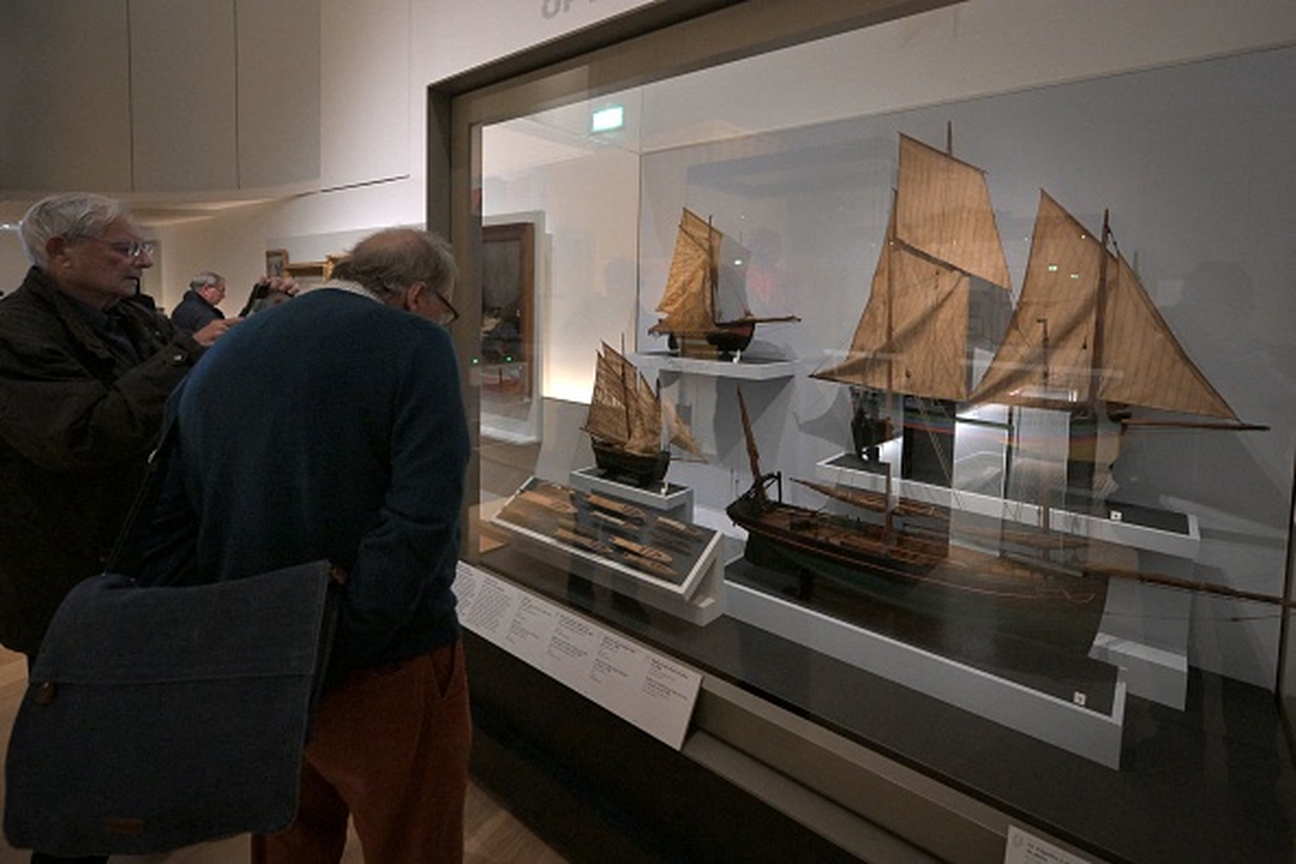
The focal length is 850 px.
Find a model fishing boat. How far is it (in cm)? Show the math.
Pixel: (945, 564)
Edge pixels: (727, 511), (1290, 607)
Span in the image = sqrt((1290 - 727)^2 + (607 - 511)^2) = 571 px
Actual span: about 111.5 cm
Distance = focal length * actual span / span in the image = 850 * 111.5 / 571 = 166.0 cm
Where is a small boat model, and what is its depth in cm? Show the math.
Pixel: (705, 295)
Edge pixels: (690, 210), (716, 356)
Span in the image = sqrt((716 - 690)^2 + (356 - 210)^2) = 148 px
Actual span: about 35.6 cm
Distance = focal length * actual span / span in the image = 850 * 35.6 / 148 = 204.5 cm
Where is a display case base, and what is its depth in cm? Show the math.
Pixel: (941, 677)
Edge pixels: (727, 598), (1120, 742)
Span in the image = sqrt((1120 - 727)^2 + (742 - 598)^2) = 419 px
Actual span: about 78.2 cm
Distance = focal length * actual span / span in the image = 850 * 78.2 / 419 = 158.6 cm
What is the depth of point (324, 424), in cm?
125.6
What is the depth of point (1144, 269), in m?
1.414
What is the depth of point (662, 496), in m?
2.203
